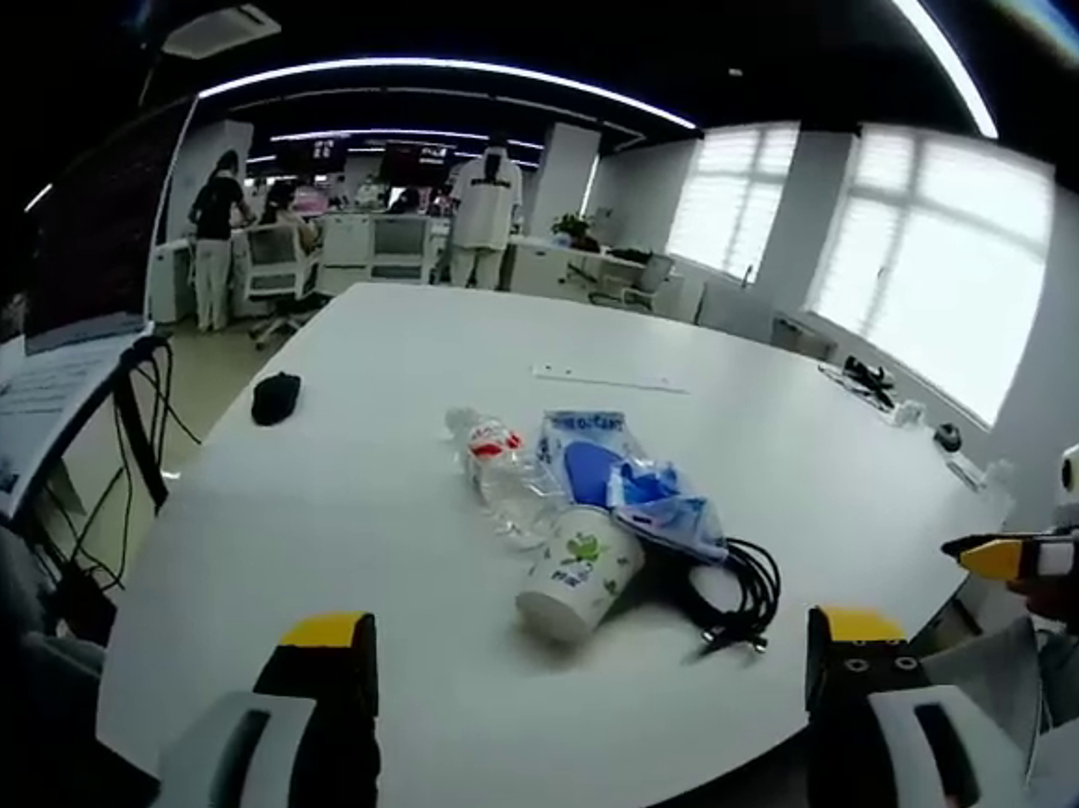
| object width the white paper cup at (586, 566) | 0.058 metres |
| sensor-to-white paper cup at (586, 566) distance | 0.243 metres |
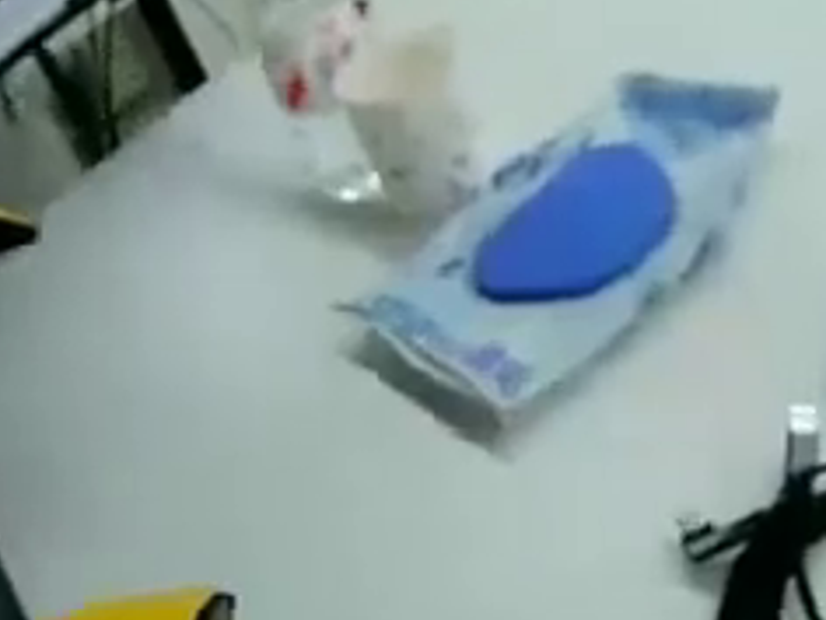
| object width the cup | 0.053 metres |
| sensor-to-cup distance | 0.349 metres |
